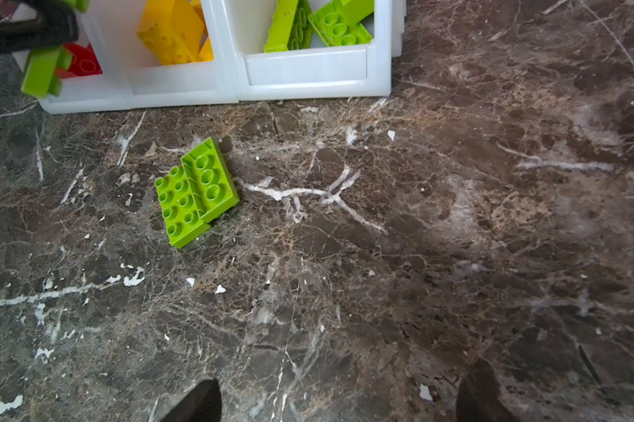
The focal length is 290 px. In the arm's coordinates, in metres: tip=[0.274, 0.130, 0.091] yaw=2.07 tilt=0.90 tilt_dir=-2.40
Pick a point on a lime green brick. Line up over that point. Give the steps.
Lime green brick: at (337, 31)
Spot straight below the gripper: (373, 379)
Error right in the picture: about -0.010 m
Error up in the picture: about 0.246 m
Picture right, in the arm's axes = (cos(yaw), sin(yaw)) = (cos(2.07), sin(2.07)) = (-0.479, 0.878)
Picture up, in the arm's axes = (-sin(yaw), cos(yaw)) = (-0.878, -0.479)
Move = error right * picture right + error up * picture up = -0.010 * (-0.479, 0.878) + 0.246 * (-0.878, -0.479) = (-0.211, -0.127) m
New position = tip + move = (0.274, 0.130) + (-0.211, -0.127) = (0.063, 0.003) m
Length of the move = sqrt((-0.211)^2 + (-0.127)^2) = 0.246 m
Lined up to begin with (within 0.02 m)? 0.246 >= 0.02, so no
